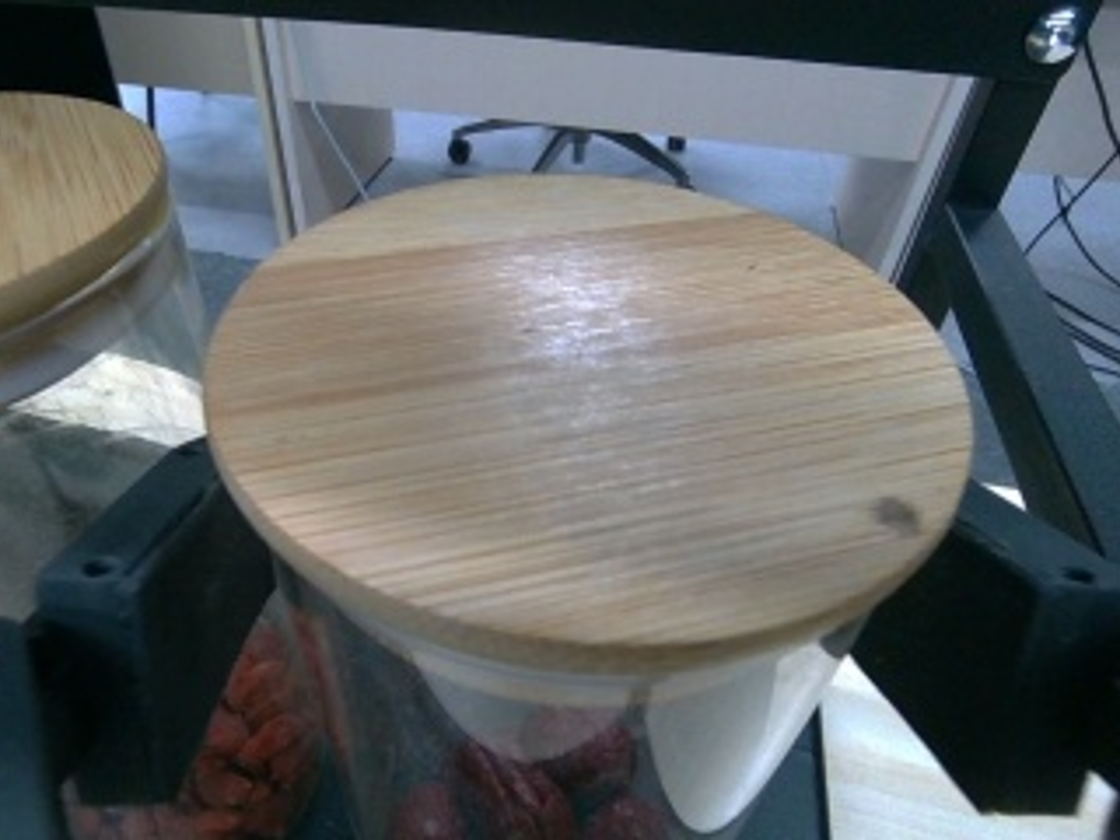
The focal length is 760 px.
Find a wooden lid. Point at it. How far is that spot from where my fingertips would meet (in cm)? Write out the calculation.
Where the fingertips would meet: pixel (528, 465), depth ≈ 11.2 cm
Wooden lid: pixel (589, 411), depth ≈ 5.3 cm
Ahead = object depth - fingertip depth = 5.3 - 11.2 = -5.9 cm
Right of the fingertips ≈ 0.0 cm
Down from the fingertips ≈ -0.7 cm
Distance = √(ahead² + right² + down²) = √((-5.9)² + 0.0² + (-0.7)²) = 5.9 cm
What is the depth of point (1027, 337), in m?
0.119
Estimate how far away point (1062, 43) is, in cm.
13.0
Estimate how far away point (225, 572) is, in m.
0.078
